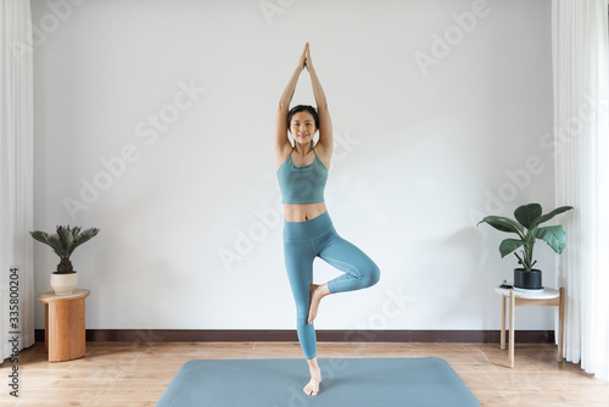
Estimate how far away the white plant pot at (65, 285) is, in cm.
346.9
